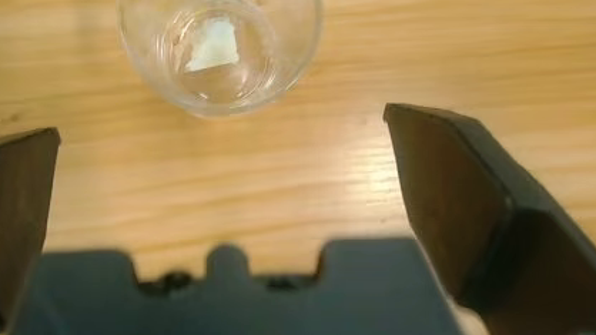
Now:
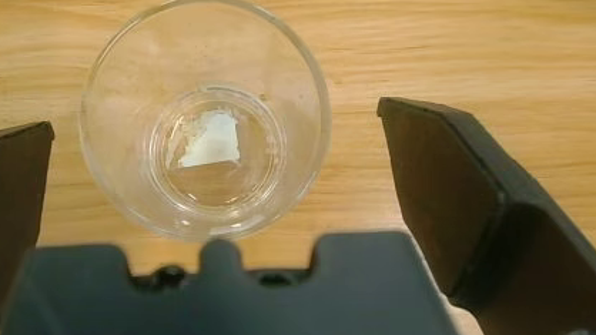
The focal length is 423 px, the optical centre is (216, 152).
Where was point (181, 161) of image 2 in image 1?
[188, 66]
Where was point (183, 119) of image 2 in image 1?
[187, 27]
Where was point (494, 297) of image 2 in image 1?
on the gripper
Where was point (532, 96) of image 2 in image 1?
out of view
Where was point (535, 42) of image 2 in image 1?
out of view
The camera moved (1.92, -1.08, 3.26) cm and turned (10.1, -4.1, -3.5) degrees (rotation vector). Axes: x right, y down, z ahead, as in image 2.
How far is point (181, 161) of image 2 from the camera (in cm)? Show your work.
Same point in image 1: (188, 66)
Lens distortion: small
With the camera's turn undone = (188, 66) rotated by (-10.1, 4.1, 3.5) degrees = (222, 141)
Parallax in x = 222 - 181 = 41 px
Pixels from centre = 222 - 216 = 6 px
Depth = (focal length * move right - pixels from centre * move ahead) / parallax = (423 * 1.92 - 6 * 3.26) / 41 = (812.16 - 19.56) / 41 = 792.6 / 41 = 19.3 cm
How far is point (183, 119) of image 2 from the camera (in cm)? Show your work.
Same point in image 1: (187, 27)
Lens distortion: small
With the camera's turn undone = (187, 27) rotated by (-10.1, 4.1, 3.5) degrees = (223, 104)
Parallax in x = 223 - 183 = 40 px
Pixels from centre = 223 - 216 = 7 px
Depth = (focal length * move right - pixels from centre * move ahead) / parallax = (423 * 1.92 - 7 * 3.26) / 40 = (812.16 - 22.82) / 40 = 789.34 / 40 = 19.7 cm
